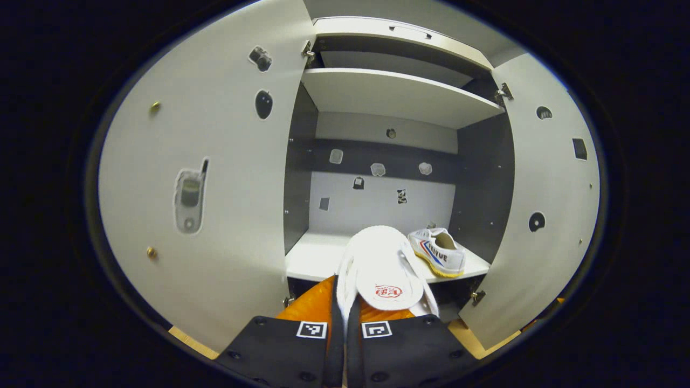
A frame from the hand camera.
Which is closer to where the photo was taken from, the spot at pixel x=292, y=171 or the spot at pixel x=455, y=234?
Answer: spot at pixel x=292, y=171
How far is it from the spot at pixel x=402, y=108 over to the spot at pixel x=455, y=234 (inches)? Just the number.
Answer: 19.1
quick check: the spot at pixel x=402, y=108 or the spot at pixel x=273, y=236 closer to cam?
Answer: spot at pixel x=273, y=236
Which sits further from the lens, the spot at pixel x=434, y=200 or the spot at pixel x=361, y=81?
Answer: spot at pixel x=434, y=200
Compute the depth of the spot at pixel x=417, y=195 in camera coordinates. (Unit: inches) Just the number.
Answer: 20.8
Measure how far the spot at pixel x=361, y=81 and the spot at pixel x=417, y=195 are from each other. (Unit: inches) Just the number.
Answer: 16.4
